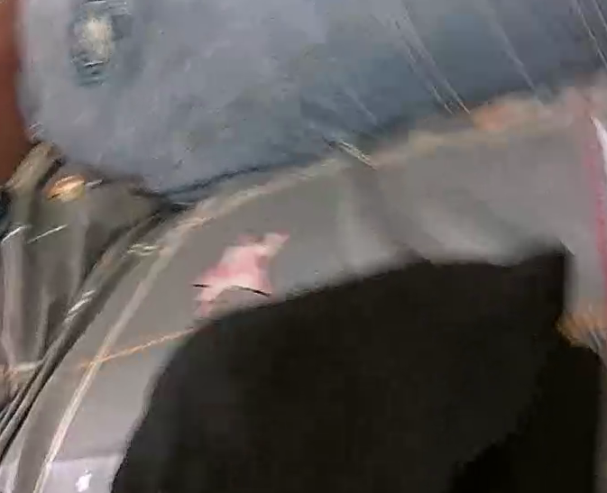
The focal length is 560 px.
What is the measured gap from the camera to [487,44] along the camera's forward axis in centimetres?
44.0

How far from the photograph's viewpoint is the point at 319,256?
1.163 ft

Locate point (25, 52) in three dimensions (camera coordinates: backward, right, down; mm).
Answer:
(-823, -476, -348)

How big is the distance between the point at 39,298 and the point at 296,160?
350mm

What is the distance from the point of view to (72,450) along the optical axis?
0.376m

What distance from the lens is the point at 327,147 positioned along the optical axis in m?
0.576

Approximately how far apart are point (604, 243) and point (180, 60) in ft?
1.787

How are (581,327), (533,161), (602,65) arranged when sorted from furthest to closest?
(602,65), (533,161), (581,327)

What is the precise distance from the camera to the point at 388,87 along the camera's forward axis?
0.509m

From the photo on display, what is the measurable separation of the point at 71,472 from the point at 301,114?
0.397 m

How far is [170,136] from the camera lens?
68.2 cm

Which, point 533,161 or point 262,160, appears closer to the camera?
point 533,161

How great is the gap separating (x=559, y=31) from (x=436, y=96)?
0.426 ft

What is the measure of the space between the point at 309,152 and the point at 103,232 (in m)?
0.286

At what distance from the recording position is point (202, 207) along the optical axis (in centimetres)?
65.4

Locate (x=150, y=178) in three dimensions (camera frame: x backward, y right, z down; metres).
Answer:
(-0.733, -0.208, -0.098)

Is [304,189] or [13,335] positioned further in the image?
[13,335]

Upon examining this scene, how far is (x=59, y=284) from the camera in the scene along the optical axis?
0.651 m

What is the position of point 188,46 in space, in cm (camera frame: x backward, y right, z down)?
(-61.6, -13.9, -23.7)

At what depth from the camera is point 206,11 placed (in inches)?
22.99

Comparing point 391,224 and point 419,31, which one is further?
point 419,31

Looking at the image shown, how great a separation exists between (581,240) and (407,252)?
0.097 meters

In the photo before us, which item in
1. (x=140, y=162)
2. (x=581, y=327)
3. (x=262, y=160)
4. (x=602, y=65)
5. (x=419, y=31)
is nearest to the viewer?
(x=581, y=327)
